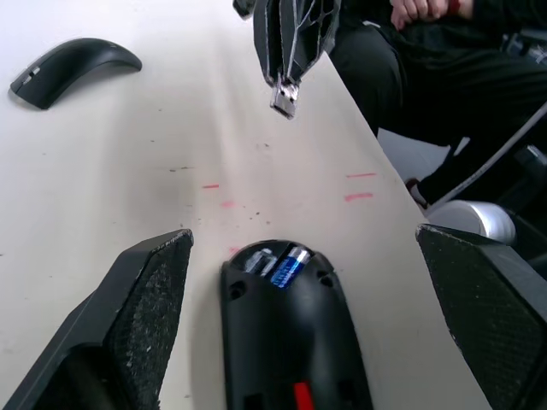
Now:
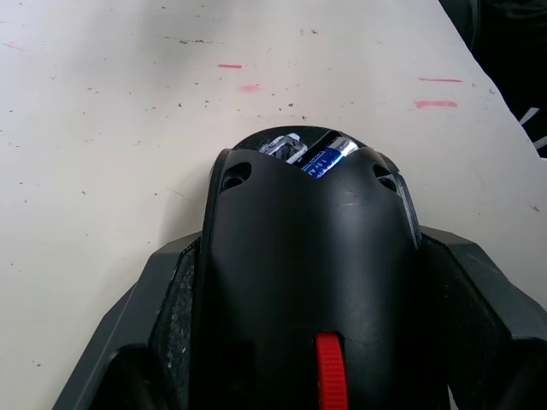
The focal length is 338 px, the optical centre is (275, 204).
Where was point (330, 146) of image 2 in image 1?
[290, 255]
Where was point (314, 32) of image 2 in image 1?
[266, 145]
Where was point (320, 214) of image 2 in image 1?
[286, 305]
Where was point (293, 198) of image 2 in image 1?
[269, 297]
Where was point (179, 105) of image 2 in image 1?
[181, 225]
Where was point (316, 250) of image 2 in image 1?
[286, 328]
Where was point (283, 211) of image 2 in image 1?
[264, 306]
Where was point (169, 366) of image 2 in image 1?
on the gripper
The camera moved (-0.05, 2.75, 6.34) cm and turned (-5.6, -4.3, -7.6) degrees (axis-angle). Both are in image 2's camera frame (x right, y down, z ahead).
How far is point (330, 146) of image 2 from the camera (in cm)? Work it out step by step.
Match in image 1: (290, 255)
Lens distortion: small
With the camera's turn undone = (290, 255) rotated by (5.6, 4.3, 7.6) degrees = (311, 225)
Disparity in y = 225 - 146 = 79 px
Pixels from centre = 225 - 204 = 21 px
Depth = (focal length * move down - pixels from centre * move ahead) / disparity = (338 * 2.75 - 21 * 6.34) / 79 = (929.5 - 133.14) / 79 = 796.36 / 79 = 10.1 cm
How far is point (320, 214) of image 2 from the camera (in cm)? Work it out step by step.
Match in image 1: (286, 305)
Lens distortion: small
With the camera's turn undone = (286, 305) rotated by (5.6, 4.3, 7.6) degrees = (300, 273)
Disparity in y = 273 - 214 = 59 px
Pixels from centre = 273 - 204 = 69 px
Depth = (focal length * move down - pixels from centre * move ahead) / disparity = (338 * 2.75 - 69 * 6.34) / 59 = (929.5 - 437.46) / 59 = 492.04 / 59 = 8.3 cm
